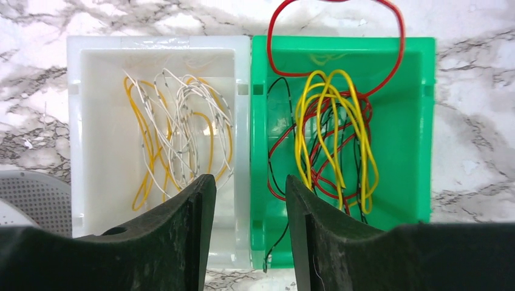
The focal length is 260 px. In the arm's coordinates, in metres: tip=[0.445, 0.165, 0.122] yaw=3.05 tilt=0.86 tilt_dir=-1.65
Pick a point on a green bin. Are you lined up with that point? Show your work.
Green bin: at (419, 121)
Where the gripper would land if lowered vertically: (251, 175)
Error right in the image: about 0.111 m
Error up in the image: about 0.035 m
Image right, in the arm's axes = (cos(yaw), sin(yaw)) = (cos(3.05), sin(3.05)) = (-0.996, 0.091)
Image up, in the arm's axes = (-sin(yaw), cos(yaw)) = (-0.091, -0.996)
Move = error right * image right + error up * image up = 0.111 * (-0.996, 0.091) + 0.035 * (-0.091, -0.996) = (-0.114, -0.025) m
Goal = tip + move = (0.445, 0.165) + (-0.114, -0.025) = (0.331, 0.140) m
Distance to move = sqrt((-0.114)^2 + (-0.025)^2) = 0.117 m
Lined up (within 0.02 m)? 0.117 >= 0.02, so no
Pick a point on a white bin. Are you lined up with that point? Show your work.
White bin: at (97, 121)
Where the gripper would land if lowered vertically: (251, 175)
Error right in the image: about -0.110 m
Error up in the image: about 0.038 m
Image right, in the arm's axes = (cos(yaw), sin(yaw)) = (cos(3.05), sin(3.05)) = (-0.996, 0.091)
Image up, in the arm's axes = (-sin(yaw), cos(yaw)) = (-0.091, -0.996)
Move = error right * image right + error up * image up = -0.110 * (-0.996, 0.091) + 0.038 * (-0.091, -0.996) = (0.106, -0.048) m
Goal = tip + move = (0.445, 0.165) + (0.106, -0.048) = (0.551, 0.117) m
Distance to move = sqrt(0.106^2 + (-0.048)^2) = 0.116 m
Lined up (within 0.02 m)? 0.116 >= 0.02, so no
